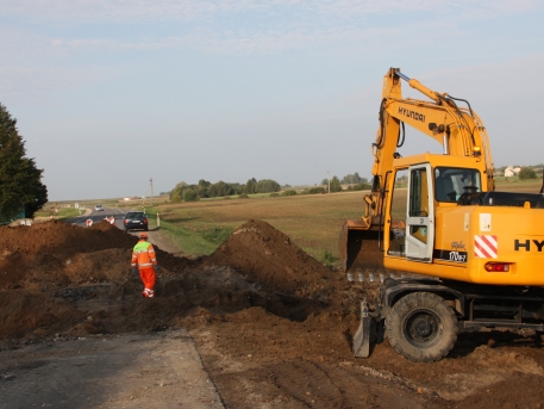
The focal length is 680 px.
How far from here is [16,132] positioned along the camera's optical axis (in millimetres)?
47341

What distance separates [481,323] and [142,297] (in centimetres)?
837

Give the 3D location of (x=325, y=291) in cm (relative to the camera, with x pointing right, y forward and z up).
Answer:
(135, 1703, -218)

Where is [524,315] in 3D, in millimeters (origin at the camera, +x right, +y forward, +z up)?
(3399, 9103, -1491)

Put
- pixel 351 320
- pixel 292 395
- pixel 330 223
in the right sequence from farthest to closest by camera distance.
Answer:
pixel 330 223 > pixel 351 320 > pixel 292 395

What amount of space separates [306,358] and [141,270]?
6.42m

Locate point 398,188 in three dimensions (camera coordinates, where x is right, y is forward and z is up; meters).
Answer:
(2.00, 10.68, 0.24)

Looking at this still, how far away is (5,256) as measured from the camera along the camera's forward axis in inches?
783

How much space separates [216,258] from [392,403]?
13.1 m

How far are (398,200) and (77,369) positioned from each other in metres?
5.33

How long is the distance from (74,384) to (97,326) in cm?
360

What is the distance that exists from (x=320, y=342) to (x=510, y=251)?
3.06 m

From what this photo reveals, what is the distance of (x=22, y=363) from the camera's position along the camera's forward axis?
9.55m

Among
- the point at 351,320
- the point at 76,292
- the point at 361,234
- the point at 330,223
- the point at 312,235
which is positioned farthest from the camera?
the point at 330,223

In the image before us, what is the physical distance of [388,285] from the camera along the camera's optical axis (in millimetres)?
9910

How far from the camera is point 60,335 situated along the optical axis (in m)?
11.2

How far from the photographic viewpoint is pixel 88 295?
54.4 ft

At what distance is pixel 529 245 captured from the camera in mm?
8267

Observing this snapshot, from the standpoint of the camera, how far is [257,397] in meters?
7.48

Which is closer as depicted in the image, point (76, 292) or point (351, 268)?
point (351, 268)

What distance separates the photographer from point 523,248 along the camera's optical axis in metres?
8.26

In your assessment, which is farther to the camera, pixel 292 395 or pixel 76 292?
pixel 76 292
